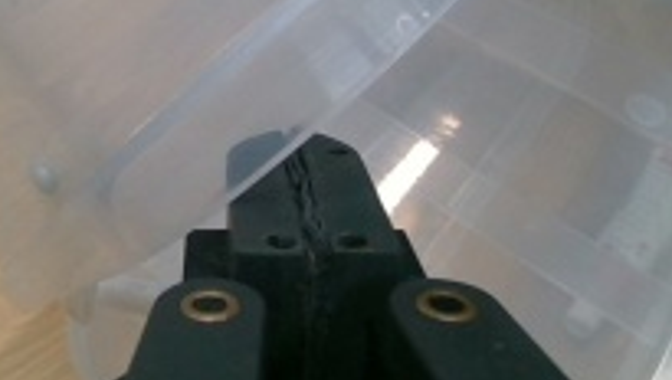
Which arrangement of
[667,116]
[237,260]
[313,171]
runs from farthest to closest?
[667,116] → [313,171] → [237,260]

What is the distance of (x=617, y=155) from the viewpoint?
422 mm

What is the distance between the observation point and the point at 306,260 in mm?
85

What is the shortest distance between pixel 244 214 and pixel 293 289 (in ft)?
0.042

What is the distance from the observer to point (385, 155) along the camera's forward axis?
1.317 ft

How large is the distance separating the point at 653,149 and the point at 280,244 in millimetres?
387

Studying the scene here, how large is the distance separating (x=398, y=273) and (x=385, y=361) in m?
0.011

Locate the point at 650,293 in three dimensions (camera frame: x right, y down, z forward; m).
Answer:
(0.149, 0.049, 0.376)

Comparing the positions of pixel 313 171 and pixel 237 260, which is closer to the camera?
pixel 237 260

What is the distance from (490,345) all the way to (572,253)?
12.92 inches

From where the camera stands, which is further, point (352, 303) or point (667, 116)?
point (667, 116)

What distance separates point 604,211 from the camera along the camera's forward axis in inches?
15.77

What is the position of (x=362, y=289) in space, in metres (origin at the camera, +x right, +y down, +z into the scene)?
(0.003, 0.011, 0.084)

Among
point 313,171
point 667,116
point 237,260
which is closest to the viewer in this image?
point 237,260

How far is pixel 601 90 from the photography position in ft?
1.471

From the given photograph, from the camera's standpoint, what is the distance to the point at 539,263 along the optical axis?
37.8 cm

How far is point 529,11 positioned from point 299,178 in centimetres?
40.4

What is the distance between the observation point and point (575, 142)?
1.390 ft

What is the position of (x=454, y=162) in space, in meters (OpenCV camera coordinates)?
(0.062, -0.016, 0.405)

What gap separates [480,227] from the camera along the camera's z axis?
384 mm

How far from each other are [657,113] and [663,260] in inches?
3.90

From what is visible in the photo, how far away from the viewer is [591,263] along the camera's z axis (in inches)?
14.98

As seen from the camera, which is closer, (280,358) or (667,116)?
(280,358)
